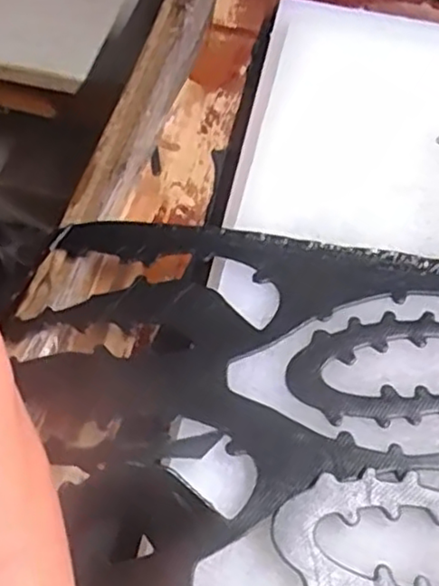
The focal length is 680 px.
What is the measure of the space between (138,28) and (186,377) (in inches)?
28.60

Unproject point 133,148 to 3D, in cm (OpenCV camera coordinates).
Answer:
(-6.8, -11.4, 54.4)

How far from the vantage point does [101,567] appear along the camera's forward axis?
343 millimetres

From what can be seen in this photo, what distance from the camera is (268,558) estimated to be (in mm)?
346

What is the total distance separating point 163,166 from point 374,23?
0.881 ft

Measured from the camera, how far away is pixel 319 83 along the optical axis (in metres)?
0.58

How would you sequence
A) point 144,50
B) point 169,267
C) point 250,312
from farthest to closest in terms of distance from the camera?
point 144,50, point 169,267, point 250,312

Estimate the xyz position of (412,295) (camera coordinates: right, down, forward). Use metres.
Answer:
(0.125, 0.002, 0.440)

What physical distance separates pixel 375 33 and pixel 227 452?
45.1cm

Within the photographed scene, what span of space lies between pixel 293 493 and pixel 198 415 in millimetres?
69

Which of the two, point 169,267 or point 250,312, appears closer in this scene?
point 250,312

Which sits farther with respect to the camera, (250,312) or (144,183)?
(144,183)

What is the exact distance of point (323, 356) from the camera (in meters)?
0.41

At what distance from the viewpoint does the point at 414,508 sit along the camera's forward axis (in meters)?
0.36

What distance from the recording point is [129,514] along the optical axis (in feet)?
1.15

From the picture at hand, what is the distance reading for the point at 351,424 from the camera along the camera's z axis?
1.265 feet

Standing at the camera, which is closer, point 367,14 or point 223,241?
point 223,241

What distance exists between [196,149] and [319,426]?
0.28m

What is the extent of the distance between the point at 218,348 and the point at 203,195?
6.84 inches

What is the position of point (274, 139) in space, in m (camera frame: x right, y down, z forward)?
(0.043, -0.119, 0.531)

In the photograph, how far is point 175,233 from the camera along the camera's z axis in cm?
46.5

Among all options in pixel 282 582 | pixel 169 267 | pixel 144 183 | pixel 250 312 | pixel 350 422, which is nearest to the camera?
pixel 282 582

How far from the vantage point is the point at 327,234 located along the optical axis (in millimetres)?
464
